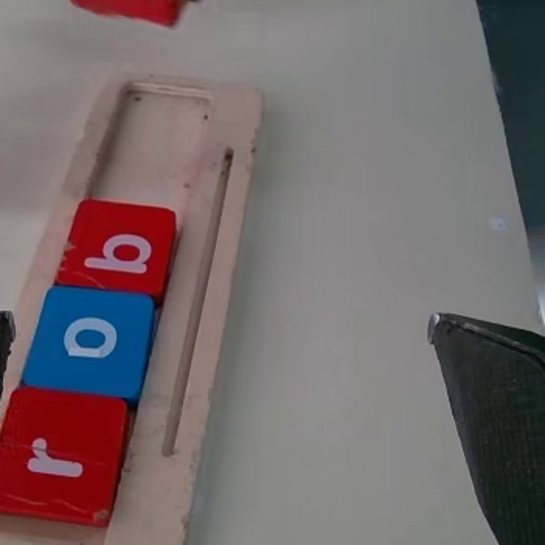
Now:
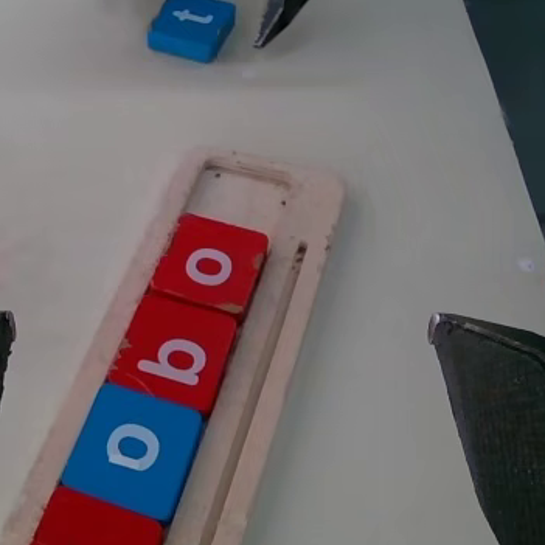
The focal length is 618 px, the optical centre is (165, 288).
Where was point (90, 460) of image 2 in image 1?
[49, 356]
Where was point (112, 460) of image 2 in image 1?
[71, 353]
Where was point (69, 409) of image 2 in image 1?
[30, 305]
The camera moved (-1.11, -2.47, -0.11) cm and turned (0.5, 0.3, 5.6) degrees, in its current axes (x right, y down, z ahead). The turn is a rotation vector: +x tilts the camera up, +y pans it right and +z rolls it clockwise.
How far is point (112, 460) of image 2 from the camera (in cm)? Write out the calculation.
Match in image 1: (71, 353)
Lens distortion: small
Without the rotation = (71, 353) rotated by (-0.5, -0.3, -5.6) degrees = (75, 368)
Disparity in y = 368 - 460 = -92 px
Pixels from centre = 368 - 288 = 80 px
Depth = (focal length * move down - pixels from centre * move ahead) / disparity = (618 * (-2.47) - 80 * (-0.11)) / (-92) = (-1526.46 - (-8.8)) / (-92) = -1517.66 / (-92) = 16.5 cm
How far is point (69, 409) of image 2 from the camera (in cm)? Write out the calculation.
Match in image 1: (30, 305)
Lens distortion: small
Without the rotation = (30, 305) rotated by (-0.5, -0.3, -5.6) degrees = (29, 324)
Disparity in y = 324 - 409 = -85 px
Pixels from centre = 324 - 288 = 36 px
Depth = (focal length * move down - pixels from centre * move ahead) / disparity = (618 * (-2.47) - 36 * (-0.11)) / (-85) = (-1526.46 - (-3.96)) / (-85) = -1522.5 / (-85) = 17.9 cm
